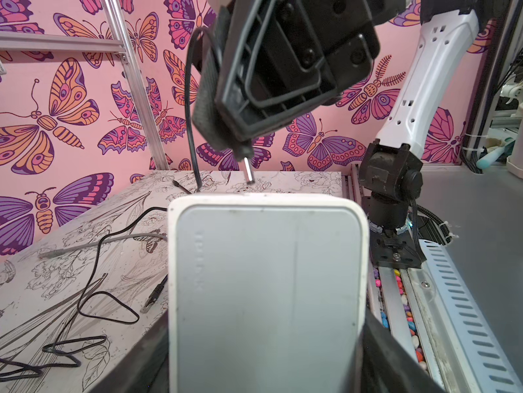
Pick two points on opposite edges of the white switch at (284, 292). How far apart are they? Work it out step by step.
True span ≈ 6.8 cm
Edges: (168, 292), (365, 292)
Span in the image = 365 - 168 = 197 px
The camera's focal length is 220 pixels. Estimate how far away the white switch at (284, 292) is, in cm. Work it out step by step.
Depth = focal length * true span / span in the image = 220 * 6.8 / 197 = 7.6 cm
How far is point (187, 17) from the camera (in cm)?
65.0
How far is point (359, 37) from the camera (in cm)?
11.2
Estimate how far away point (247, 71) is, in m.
0.085
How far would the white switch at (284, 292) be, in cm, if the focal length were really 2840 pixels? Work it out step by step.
Depth = focal length * true span / span in the image = 2840 * 6.8 / 197 = 98.0 cm
